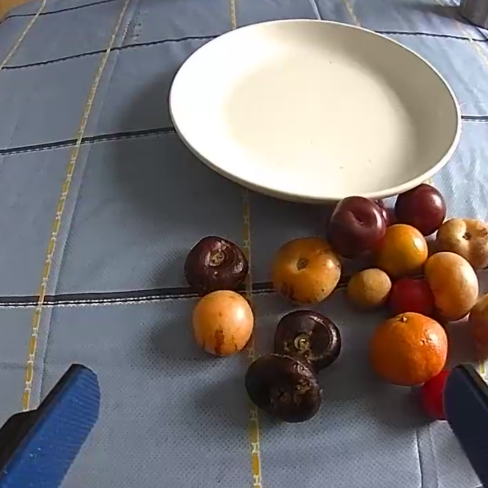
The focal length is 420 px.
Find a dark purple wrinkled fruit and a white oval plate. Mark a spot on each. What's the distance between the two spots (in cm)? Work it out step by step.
Dark purple wrinkled fruit: at (217, 262), depth ≈ 27.9 cm
White oval plate: at (304, 111), depth ≈ 37.0 cm
Offset in the image plane ≈ 15.2 cm
Depth offset = 37.0 - 27.9 = 9.1 cm
Straight-line distance = √(offset in the image plane² + depth offset²) = √(15.2² + 9.1²) = 17.7 cm
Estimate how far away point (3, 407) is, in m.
0.239
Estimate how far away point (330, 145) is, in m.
0.347
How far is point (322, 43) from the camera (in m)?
0.415
